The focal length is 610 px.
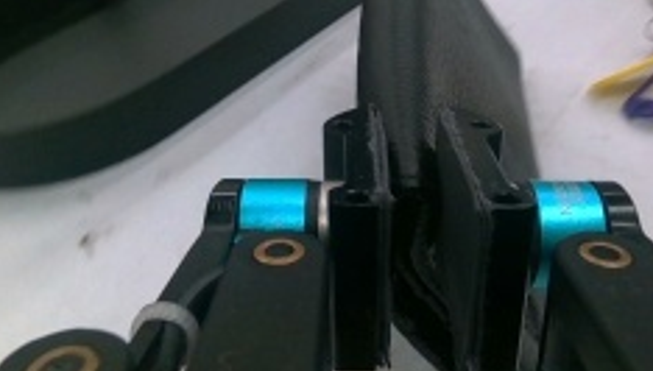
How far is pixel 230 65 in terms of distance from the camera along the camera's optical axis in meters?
0.282

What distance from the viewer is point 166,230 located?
9.09 inches

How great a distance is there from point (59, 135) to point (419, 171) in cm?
18.4

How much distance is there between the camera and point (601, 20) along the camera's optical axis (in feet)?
1.004

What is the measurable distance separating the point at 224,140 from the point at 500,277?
0.199m

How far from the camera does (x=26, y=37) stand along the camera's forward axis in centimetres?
34.9

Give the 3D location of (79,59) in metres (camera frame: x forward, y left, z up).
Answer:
(0.331, 0.133, 0.068)

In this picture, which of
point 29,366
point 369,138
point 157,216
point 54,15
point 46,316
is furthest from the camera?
point 54,15

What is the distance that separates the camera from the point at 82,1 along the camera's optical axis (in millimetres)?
371

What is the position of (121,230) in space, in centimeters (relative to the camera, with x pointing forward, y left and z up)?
(23.3, 7.7, -1.7)

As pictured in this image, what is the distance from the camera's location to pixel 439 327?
4.25 inches

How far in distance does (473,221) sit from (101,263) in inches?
6.82

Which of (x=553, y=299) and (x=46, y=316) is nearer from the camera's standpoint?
(x=553, y=299)

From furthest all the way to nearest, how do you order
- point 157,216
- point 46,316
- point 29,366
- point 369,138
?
1. point 157,216
2. point 46,316
3. point 369,138
4. point 29,366

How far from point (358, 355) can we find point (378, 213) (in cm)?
2.2

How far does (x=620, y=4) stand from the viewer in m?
0.317

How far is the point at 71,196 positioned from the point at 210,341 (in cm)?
21.0

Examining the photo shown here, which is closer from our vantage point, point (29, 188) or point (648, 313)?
point (648, 313)

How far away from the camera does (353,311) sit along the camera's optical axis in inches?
3.46

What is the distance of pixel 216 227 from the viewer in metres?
0.089

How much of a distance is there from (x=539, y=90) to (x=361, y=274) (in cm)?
21.1

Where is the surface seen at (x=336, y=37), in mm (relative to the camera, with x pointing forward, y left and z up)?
(320, -5, 79)
